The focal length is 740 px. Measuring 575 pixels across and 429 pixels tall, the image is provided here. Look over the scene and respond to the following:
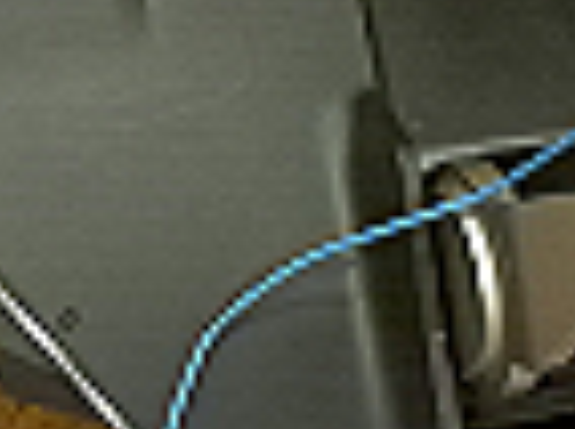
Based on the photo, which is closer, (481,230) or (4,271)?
(481,230)

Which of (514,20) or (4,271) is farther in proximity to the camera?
(514,20)

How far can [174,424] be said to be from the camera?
1.223 ft

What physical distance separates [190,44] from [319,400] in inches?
8.34

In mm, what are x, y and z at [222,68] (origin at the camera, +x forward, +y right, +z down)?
(430, -36, -84)

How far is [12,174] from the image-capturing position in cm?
41.4

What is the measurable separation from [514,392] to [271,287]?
5.24 inches

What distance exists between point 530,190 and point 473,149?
0.093m

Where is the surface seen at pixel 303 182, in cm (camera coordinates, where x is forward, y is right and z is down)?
(41.9, 1.0, -1.8)

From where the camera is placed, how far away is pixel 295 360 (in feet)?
1.294

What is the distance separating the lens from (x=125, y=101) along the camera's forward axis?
0.424 meters

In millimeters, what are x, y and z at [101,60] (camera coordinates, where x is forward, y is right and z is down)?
(426, -101, -86)

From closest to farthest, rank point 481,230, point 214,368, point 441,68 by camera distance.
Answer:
point 481,230 → point 214,368 → point 441,68

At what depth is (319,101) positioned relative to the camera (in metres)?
0.429

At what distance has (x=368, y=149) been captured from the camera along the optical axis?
1.387 feet

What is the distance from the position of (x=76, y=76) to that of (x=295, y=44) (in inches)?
4.77

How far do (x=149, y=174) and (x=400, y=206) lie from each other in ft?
0.452

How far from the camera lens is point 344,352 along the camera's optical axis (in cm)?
39.5

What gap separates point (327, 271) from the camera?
0.402m

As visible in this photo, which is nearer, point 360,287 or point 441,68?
point 360,287

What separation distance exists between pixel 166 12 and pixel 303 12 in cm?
7.9

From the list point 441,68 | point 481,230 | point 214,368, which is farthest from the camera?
point 441,68

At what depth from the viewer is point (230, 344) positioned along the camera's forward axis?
39.7 centimetres
